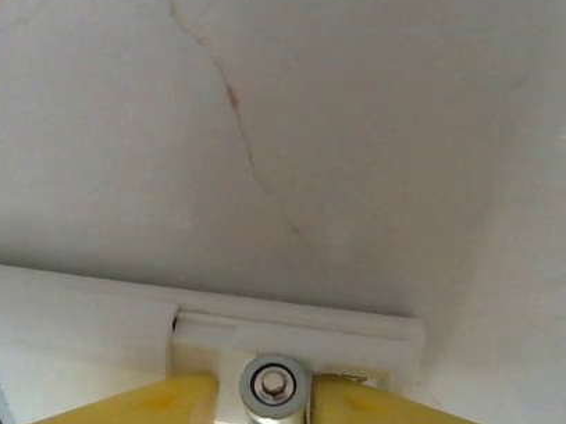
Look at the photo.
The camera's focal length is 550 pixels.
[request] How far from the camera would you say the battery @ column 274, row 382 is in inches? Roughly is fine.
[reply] 3 inches
